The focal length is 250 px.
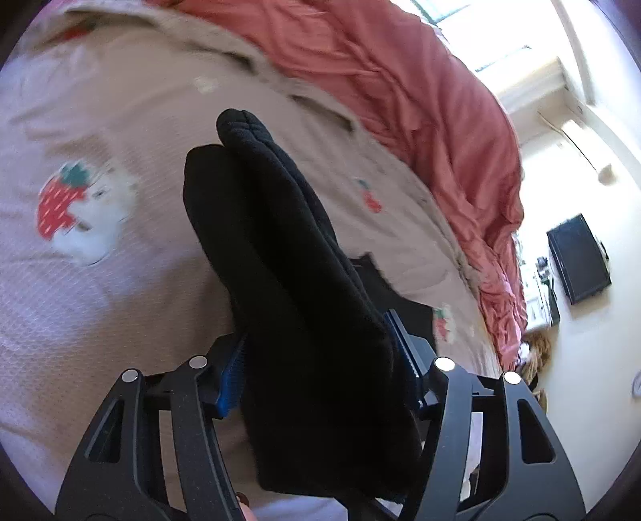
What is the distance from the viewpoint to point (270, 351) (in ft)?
0.321

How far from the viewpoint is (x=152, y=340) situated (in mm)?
132

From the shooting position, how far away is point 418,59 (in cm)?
36.6

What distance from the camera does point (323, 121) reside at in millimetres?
396

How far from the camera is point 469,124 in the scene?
46.6 centimetres

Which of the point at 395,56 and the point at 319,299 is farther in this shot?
the point at 395,56

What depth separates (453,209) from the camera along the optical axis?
59.2 cm

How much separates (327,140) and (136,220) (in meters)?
0.317

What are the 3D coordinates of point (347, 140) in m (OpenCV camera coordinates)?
(0.052, -0.217, 0.425)

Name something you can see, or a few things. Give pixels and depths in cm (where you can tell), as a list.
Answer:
- black garment (289, 261): 10.2 cm
- dark screen (579, 259)
- beige sheet (119, 303): 12.5 cm

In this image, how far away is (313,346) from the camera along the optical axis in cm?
9.9

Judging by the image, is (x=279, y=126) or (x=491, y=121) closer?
(x=279, y=126)

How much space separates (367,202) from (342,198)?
5.7 centimetres

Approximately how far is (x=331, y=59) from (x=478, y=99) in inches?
14.70

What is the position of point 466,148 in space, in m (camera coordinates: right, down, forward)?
(0.383, -0.280, 0.520)

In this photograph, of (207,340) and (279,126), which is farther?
(279,126)

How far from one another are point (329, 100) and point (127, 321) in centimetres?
44.1

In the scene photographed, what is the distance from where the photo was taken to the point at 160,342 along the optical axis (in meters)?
0.136
